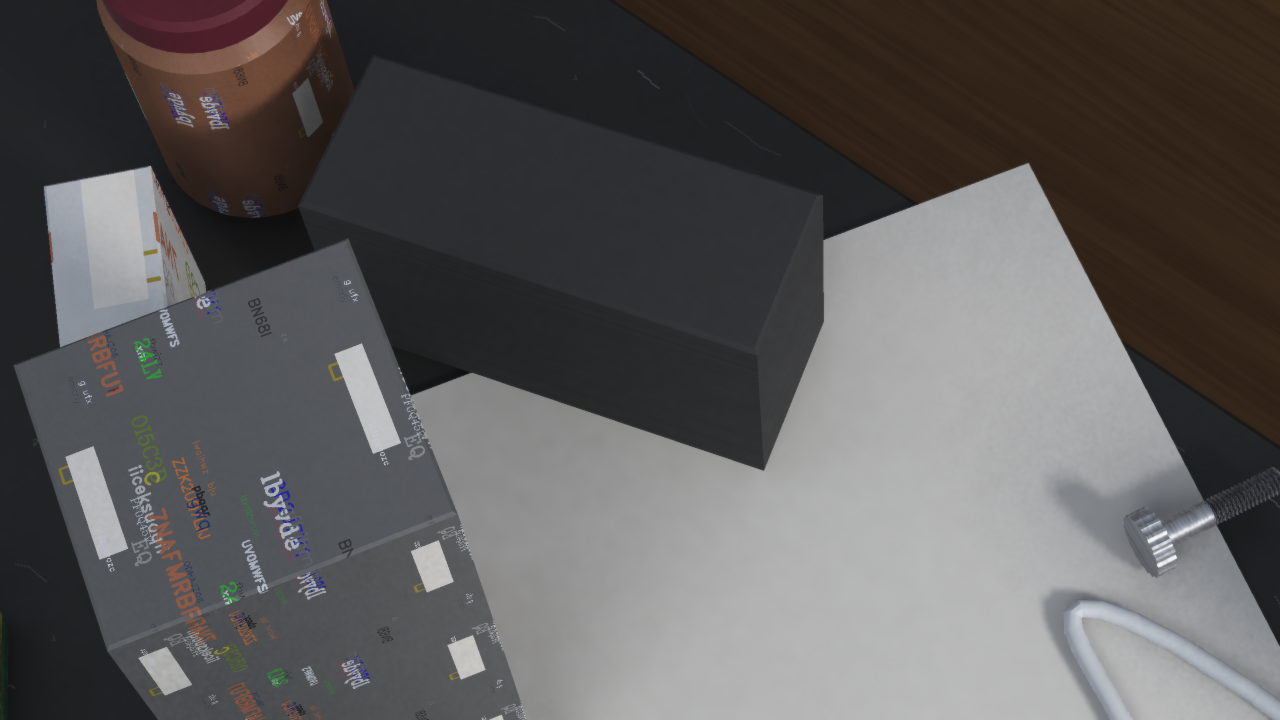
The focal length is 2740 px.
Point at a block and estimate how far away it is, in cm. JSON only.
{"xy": [575, 258], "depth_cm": 73.4}
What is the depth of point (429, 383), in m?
0.814
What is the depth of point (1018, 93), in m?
1.495
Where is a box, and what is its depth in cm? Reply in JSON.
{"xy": [267, 509], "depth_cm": 57.1}
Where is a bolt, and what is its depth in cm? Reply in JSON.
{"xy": [1192, 521], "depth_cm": 76.3}
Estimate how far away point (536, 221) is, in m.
0.739
